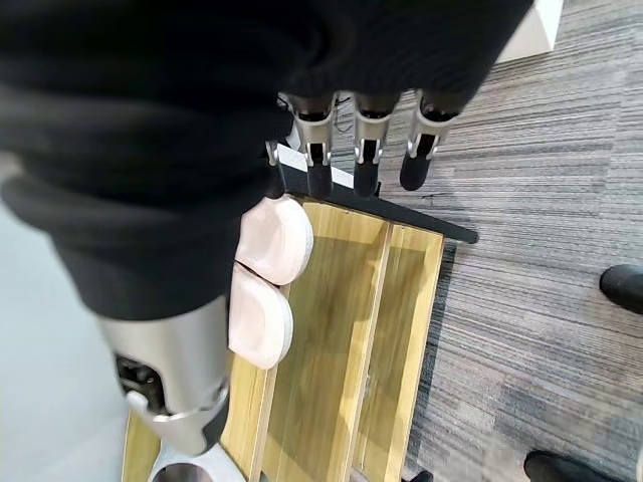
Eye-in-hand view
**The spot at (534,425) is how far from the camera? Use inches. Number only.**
20.5

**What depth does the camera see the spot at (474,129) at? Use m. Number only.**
0.628

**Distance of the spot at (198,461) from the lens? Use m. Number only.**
0.361

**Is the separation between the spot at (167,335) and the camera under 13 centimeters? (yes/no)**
Yes

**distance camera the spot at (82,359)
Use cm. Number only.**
41.8

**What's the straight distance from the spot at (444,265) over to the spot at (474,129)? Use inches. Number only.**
10.9

